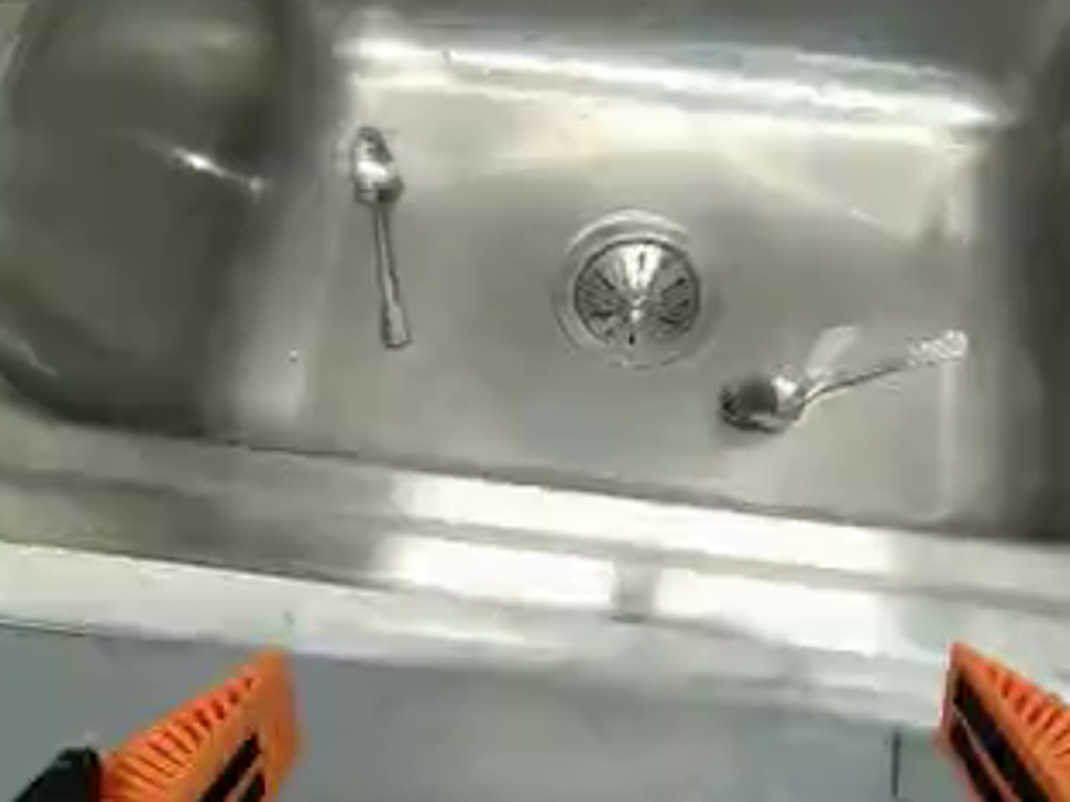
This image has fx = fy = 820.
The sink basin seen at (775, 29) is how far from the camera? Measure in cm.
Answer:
around 55.8 cm
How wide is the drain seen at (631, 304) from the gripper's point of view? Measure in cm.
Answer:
around 9.3 cm
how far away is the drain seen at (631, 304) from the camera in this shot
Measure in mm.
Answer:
around 552 mm
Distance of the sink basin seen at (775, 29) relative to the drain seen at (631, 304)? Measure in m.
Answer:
around 0.214 m
